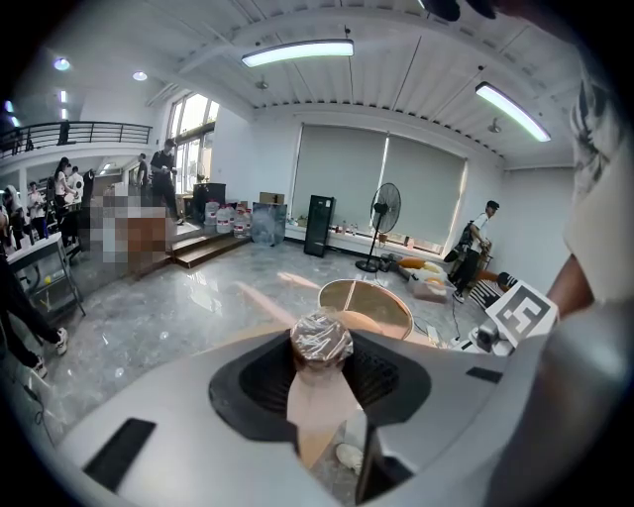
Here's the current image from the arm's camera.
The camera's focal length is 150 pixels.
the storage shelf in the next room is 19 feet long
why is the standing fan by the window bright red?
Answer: it isn't red, the fan is black
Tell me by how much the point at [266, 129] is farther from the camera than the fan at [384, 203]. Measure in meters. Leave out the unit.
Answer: 0.50
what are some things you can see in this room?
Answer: a standing fan, people, window blinds, ceiling lights, wooden steps, a black and white marker
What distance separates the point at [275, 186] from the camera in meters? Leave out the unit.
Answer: 3.14
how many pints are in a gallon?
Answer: 8 pints
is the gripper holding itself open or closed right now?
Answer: can't tell for sure, the jaws aren't clearly visible
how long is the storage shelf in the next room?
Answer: 19 feet
